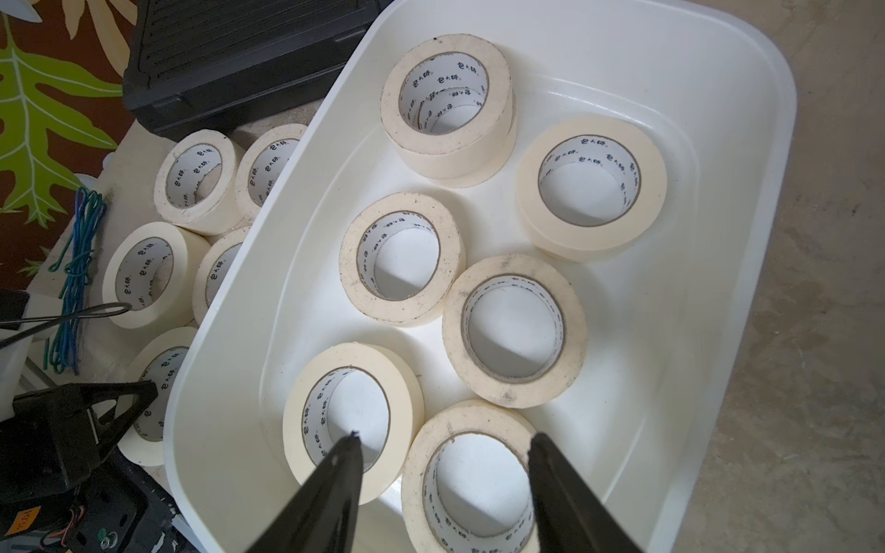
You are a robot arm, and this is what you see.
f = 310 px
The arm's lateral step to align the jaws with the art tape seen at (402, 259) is 4.1 cm left.
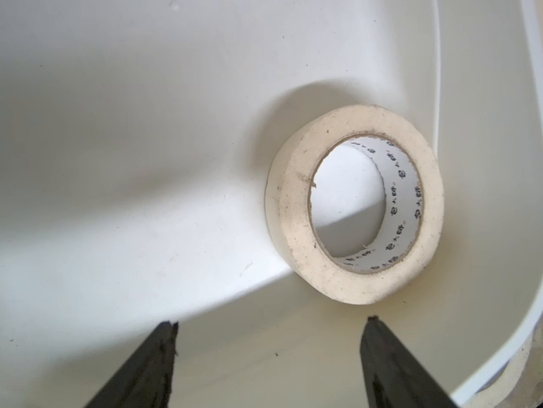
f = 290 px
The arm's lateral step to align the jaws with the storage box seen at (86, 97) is 11.1 cm left.
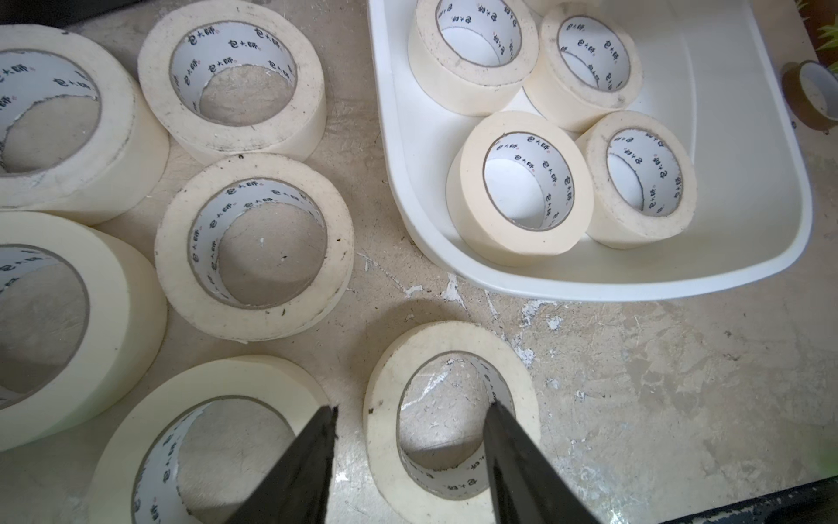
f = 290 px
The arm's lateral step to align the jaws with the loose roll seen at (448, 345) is 2.2 cm right.
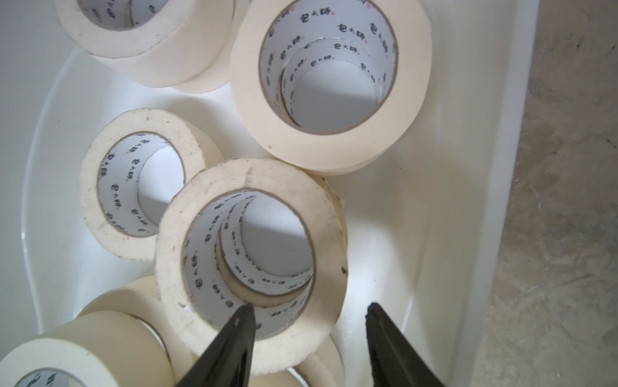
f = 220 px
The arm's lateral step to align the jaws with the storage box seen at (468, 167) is 8.3 cm right.
